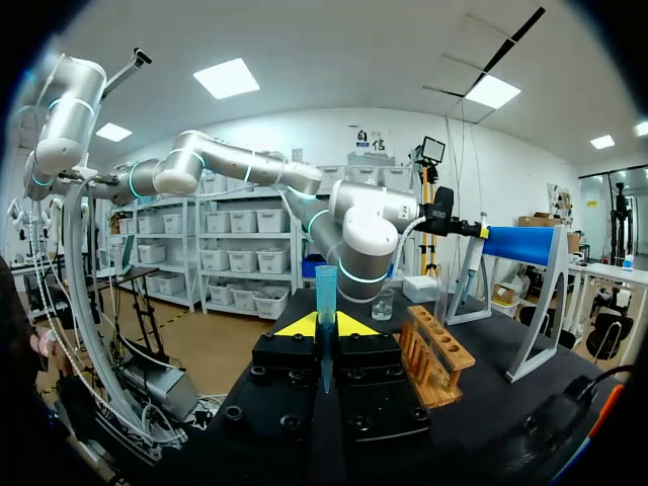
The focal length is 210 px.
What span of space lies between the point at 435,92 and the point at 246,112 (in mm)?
2501

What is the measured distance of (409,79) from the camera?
5.738ft

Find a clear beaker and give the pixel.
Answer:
[383,304]

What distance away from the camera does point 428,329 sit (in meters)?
0.32

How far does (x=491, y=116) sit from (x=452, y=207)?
3.15 m

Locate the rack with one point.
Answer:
(435, 354)

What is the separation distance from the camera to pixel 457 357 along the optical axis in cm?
22.1

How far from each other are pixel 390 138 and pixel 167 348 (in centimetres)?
335.6

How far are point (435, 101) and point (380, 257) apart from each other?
2788 mm

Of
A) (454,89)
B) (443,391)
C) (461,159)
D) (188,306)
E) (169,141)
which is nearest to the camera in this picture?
(443,391)

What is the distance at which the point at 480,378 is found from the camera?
0.24 m

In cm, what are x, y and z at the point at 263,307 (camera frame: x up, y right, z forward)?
(-69.9, -63.3, 195.0)

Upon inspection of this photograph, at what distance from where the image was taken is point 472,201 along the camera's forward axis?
96.01 inches

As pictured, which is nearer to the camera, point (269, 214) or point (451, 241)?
point (269, 214)

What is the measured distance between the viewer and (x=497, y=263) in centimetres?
210.6

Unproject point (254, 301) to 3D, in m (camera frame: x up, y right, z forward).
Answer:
(-0.676, -0.764, 2.056)

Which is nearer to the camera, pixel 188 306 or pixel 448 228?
pixel 448 228

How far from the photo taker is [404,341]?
376mm

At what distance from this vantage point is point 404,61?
146.1 centimetres
